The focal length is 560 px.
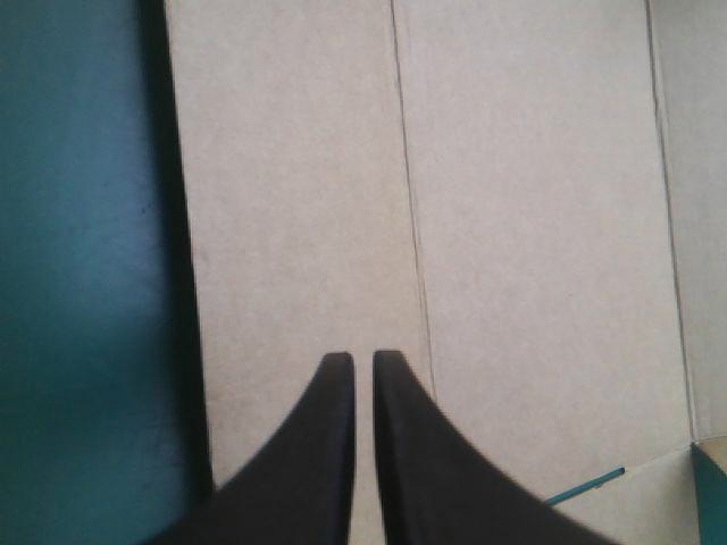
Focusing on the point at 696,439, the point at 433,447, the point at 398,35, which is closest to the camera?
the point at 433,447

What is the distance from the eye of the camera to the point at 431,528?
6.0 cm

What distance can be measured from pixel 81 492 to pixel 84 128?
11.0 cm

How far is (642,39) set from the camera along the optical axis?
0.320 metres

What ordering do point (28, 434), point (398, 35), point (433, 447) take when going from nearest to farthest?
1. point (433, 447)
2. point (28, 434)
3. point (398, 35)

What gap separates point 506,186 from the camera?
26.3cm

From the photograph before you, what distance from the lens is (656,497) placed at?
310 mm

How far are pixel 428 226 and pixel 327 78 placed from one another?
2.90 inches

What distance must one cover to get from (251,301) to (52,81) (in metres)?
0.092

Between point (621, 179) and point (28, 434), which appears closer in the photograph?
point (28, 434)

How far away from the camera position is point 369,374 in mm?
221

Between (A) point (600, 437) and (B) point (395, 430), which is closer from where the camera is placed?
(B) point (395, 430)

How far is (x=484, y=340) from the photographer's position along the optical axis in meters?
0.253

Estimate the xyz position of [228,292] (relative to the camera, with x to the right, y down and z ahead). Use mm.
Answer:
(-45, 17, 193)

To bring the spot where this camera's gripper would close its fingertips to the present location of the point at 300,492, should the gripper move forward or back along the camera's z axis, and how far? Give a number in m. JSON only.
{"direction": "back", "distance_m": 0.051}

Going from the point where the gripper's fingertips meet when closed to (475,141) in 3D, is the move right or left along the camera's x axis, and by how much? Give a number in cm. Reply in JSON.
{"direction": "right", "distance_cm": 5.1}

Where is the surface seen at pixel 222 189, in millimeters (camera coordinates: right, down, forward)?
(-47, -19, 193)

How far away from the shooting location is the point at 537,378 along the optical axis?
0.881 feet

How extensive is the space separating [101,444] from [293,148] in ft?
0.382

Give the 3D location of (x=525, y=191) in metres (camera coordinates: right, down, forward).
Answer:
(0.079, -0.025, 0.270)

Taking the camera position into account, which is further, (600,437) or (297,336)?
(600,437)

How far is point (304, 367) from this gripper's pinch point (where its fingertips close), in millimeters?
91

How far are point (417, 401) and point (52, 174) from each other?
13.5 cm

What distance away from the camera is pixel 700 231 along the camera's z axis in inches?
12.69

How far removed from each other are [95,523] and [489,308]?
0.171 m

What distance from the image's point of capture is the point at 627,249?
30.7 cm

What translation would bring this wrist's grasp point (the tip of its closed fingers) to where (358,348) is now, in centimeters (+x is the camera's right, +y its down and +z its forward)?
(-0.2, 0.9, 9.9)
